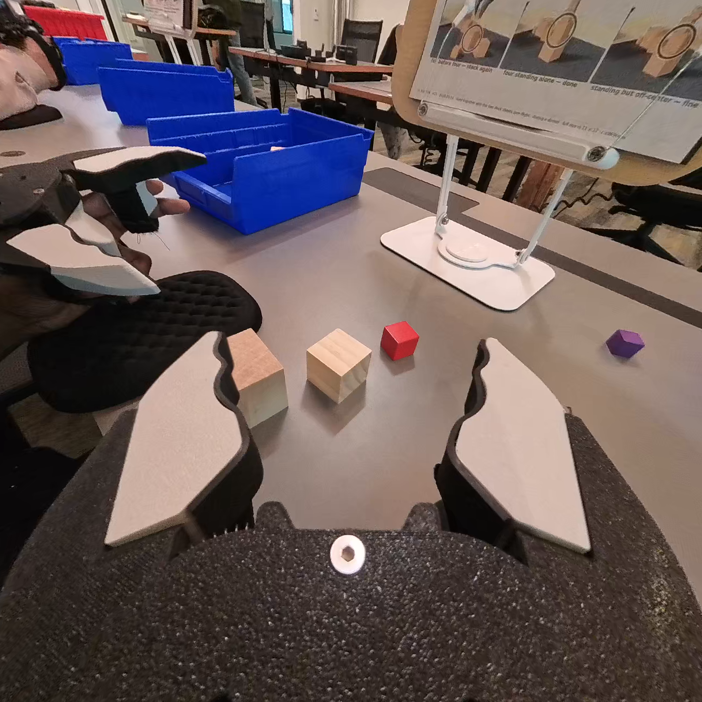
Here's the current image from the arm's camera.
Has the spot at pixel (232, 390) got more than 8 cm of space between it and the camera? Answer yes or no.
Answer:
Yes.
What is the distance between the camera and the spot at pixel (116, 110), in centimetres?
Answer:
69 cm.
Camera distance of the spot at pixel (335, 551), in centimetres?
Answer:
5 cm.
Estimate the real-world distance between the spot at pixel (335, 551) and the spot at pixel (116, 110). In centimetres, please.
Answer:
103 cm.
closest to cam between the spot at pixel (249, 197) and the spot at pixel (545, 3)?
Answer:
The spot at pixel (545, 3).
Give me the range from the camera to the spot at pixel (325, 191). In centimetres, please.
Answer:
50 cm.
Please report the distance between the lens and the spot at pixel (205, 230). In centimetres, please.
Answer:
43 cm.
